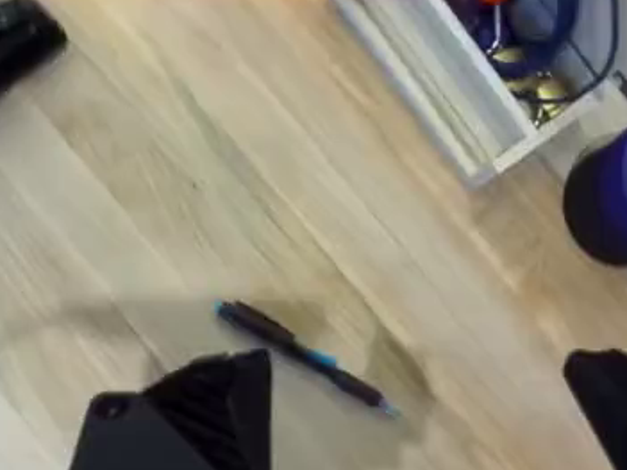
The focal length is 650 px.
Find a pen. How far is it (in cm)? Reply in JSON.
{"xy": [236, 313], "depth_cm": 43.9}
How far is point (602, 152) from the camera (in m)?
0.45
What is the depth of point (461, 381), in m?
0.47
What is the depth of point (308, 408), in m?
0.45
